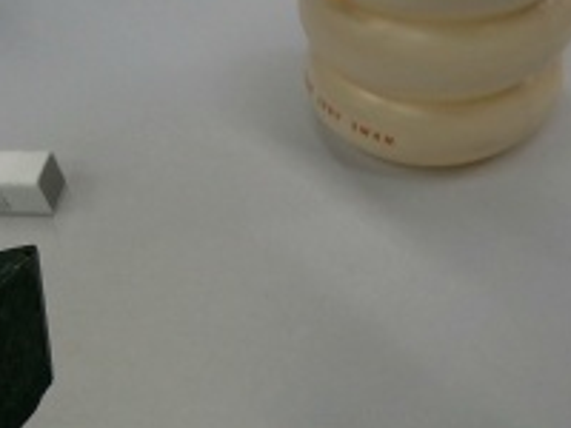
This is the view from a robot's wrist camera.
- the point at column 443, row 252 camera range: 219 millimetres
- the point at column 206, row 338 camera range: 205 millimetres
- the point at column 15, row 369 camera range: 82 millimetres
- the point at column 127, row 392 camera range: 195 millimetres
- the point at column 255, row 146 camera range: 263 millimetres
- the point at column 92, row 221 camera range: 244 millimetres
